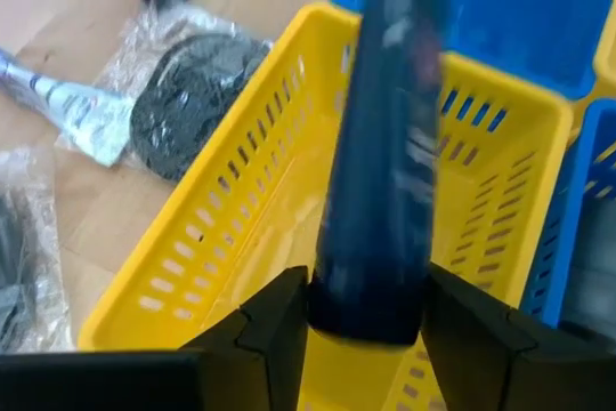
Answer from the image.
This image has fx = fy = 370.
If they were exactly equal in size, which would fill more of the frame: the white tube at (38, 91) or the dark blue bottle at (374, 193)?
the dark blue bottle
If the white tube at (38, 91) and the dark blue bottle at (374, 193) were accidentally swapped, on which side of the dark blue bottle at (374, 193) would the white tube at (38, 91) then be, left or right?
right
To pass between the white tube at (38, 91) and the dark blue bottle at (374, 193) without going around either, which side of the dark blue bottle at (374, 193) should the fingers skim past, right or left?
left
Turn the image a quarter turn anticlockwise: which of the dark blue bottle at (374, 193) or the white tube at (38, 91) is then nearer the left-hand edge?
the white tube
